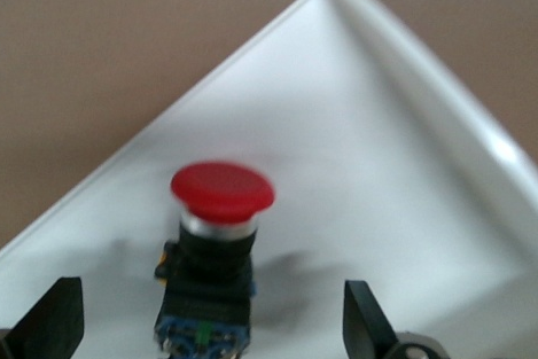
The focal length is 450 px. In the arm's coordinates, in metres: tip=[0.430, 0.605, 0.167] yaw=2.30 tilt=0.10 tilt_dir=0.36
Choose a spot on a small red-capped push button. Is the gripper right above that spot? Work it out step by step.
Small red-capped push button: pixel (225, 194)
Going straight down, the gripper lands at: (222, 261)
Gap right in the image ≈ 0.002 m
Gap up in the image ≈ 0.029 m
Image right, in the arm's axes = (cos(yaw), sin(yaw)) = (cos(2.30), sin(2.30)) = (-0.666, 0.746)
Image up, in the arm's axes = (-sin(yaw), cos(yaw)) = (-0.746, -0.666)
Move = gap right × image right + gap up × image up = 0.002 × (-0.666, 0.746) + 0.029 × (-0.746, -0.666) = (-0.023, -0.018) m
Goal = tip + move = (0.430, 0.605) + (-0.023, -0.018) = (0.407, 0.587) m
Length of the move = √((-0.023)² + (-0.018)²) = 0.029 m
Lined up (within 0.02 m)? 0.029 ≥ 0.02, so no
